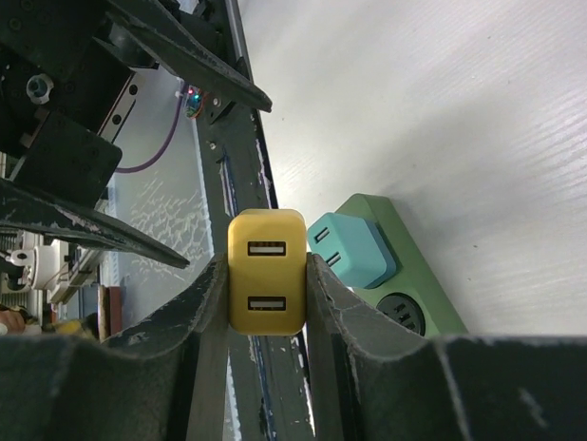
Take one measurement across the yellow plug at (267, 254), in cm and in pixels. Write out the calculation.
Physical span ≈ 4.1 cm
Endpoints: (267, 209), (267, 335)
Span in the image = 335 - 209 = 126 px
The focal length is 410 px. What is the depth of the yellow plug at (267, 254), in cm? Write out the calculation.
Distance from the camera = focal length · physical span / span in the image = 410 · 4.1 / 126 = 13.3 cm
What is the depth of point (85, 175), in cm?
22.4
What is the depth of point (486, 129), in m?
0.252
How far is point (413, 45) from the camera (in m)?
0.300
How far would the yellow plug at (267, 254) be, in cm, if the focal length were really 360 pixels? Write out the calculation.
Distance from the camera = focal length · physical span / span in the image = 360 · 4.1 / 126 = 11.7 cm
